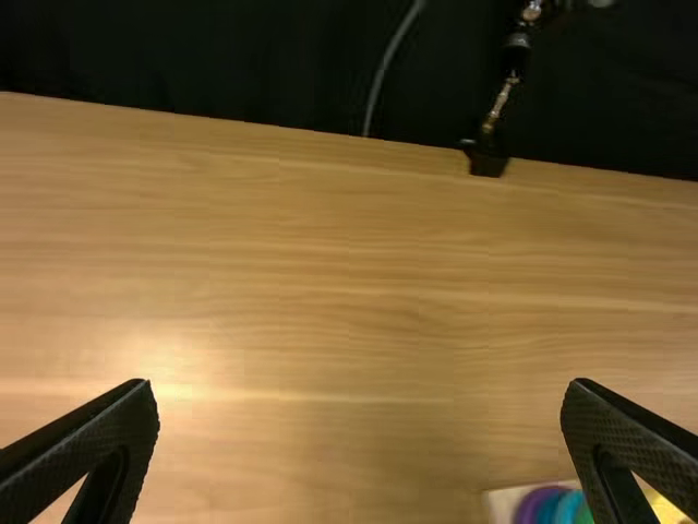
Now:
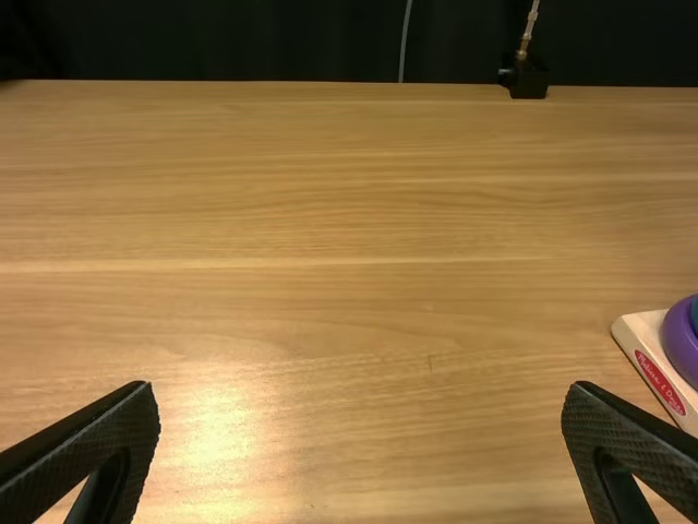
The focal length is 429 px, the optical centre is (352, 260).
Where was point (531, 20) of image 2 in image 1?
[500, 101]
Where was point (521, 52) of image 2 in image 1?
[487, 126]
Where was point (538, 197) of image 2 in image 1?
[459, 322]
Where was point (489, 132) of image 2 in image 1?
[435, 225]
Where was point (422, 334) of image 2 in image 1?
[323, 488]
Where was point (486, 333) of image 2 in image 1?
[377, 490]
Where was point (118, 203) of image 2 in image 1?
[59, 298]
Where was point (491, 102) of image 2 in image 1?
[447, 178]
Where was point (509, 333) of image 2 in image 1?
[396, 490]
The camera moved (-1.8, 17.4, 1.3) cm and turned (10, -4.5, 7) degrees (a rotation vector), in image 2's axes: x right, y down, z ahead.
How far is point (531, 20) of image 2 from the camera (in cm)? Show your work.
In image 1: (500, 101)
Lens distortion: small
With the camera's turn undone = (500, 101) rotated by (-10, 4.5, -7) degrees = (514, 160)
Disparity in y = 160 - 20 = 140 px
Pixels from centre = 160 - 260 = -100 px
Depth = (focal length * move down - pixels from centre * move ahead) / disparity = (429 * 17.4 - (-100) * 1.3) / 140 = (7464.6 - (-130)) / 140 = 7594.6 / 140 = 54.2 cm
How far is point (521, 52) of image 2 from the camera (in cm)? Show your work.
In image 1: (487, 126)
Lens distortion: small
With the camera's turn undone = (487, 126) rotated by (-10, 4.5, -7) degrees = (506, 185)
Disparity in y = 185 - 52 = 133 px
Pixels from centre = 185 - 260 = -75 px
Depth = (focal length * move down - pixels from centre * move ahead) / disparity = (429 * 17.4 - (-75) * 1.3) / 133 = (7464.6 - (-97.5)) / 133 = 7562.1 / 133 = 56.9 cm
